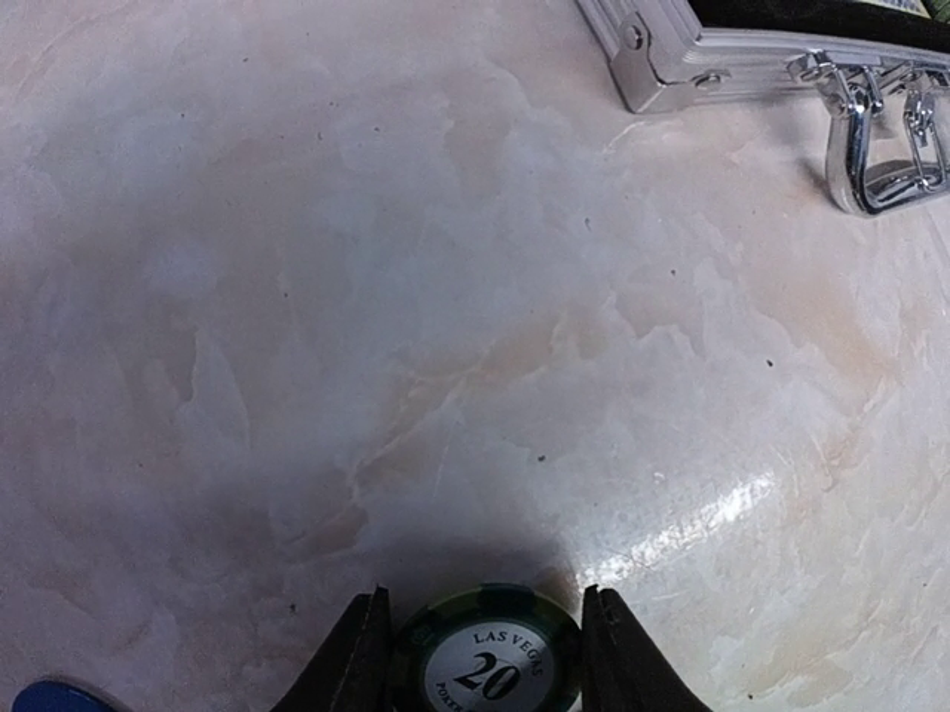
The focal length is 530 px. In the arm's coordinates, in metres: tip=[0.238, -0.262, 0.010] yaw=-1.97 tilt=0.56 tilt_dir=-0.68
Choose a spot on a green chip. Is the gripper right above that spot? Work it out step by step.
Green chip: at (496, 648)
Spot straight below the gripper: (483, 616)
Error right in the image ≈ 0.001 m
Error up in the image ≈ -0.003 m
Image right, in the arm's axes = (cos(yaw), sin(yaw)) = (cos(-1.97), sin(-1.97)) = (-0.389, -0.921)
Image up, in the arm's axes = (-sin(yaw), cos(yaw)) = (0.921, -0.389)
Move = error right · image right + error up · image up = 0.001 · (-0.389, -0.921) + (-0.003) · (0.921, -0.389) = (-0.003, 0.000) m
Goal = tip + move = (0.238, -0.262) + (-0.003, 0.000) = (0.235, -0.262) m
Length of the move = √((-0.003)² + 0.000²) = 0.003 m
Lined up (within 0.02 m)? 0.003 < 0.02, so yes
